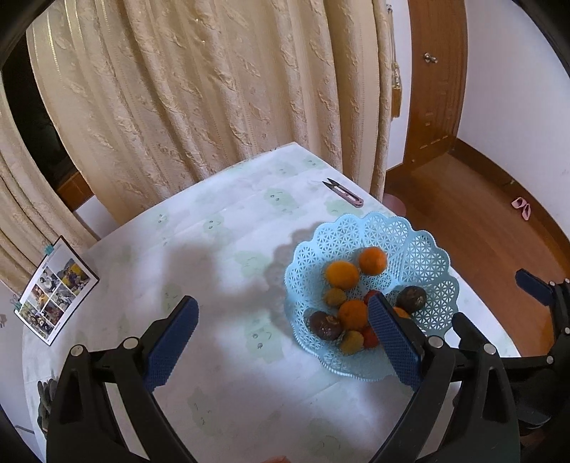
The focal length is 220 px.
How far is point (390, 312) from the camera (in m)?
0.090
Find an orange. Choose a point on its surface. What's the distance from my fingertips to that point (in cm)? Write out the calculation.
Where the fingertips would meet: pixel (282, 291), depth: about 13.1 cm
Orange: pixel (373, 259), depth: about 26.5 cm
Forward = object depth - fingertip depth = 26.5 - 13.1 = 13.4 cm
Right of the fingertips: about 11.7 cm
Down from the fingertips: about -0.3 cm
Total distance = sqrt(forward^2 + right^2 + down^2) = sqrt(13.4^2 + 11.7^2 + (-0.3)^2) = 17.8 cm
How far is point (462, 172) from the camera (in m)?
1.418
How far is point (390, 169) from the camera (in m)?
1.335
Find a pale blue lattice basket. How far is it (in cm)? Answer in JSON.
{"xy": [416, 263], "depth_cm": 25.7}
